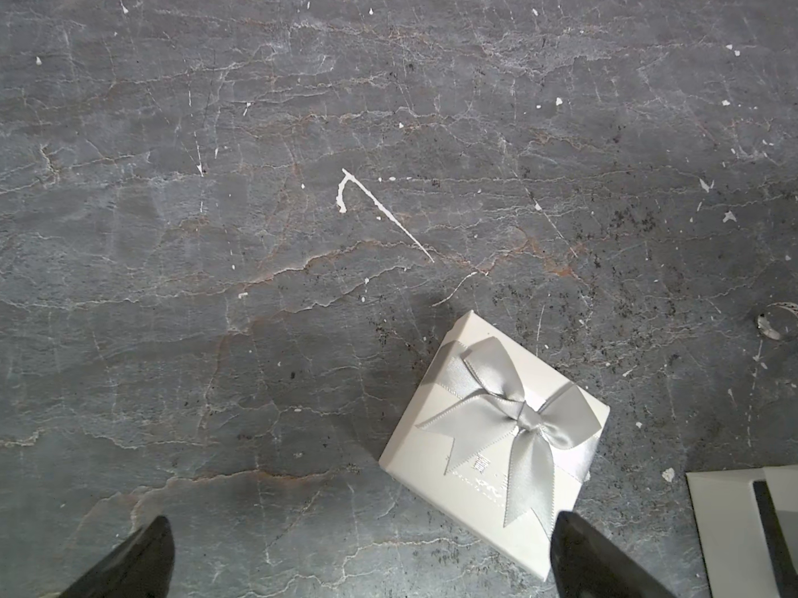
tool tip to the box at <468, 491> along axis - 4.5 cm.
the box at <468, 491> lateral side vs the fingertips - Right.
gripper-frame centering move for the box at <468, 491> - Right 4.2 cm and down 3.5 cm.
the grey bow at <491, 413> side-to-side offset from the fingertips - Right 5.3 cm.
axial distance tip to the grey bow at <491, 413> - 6.3 cm.
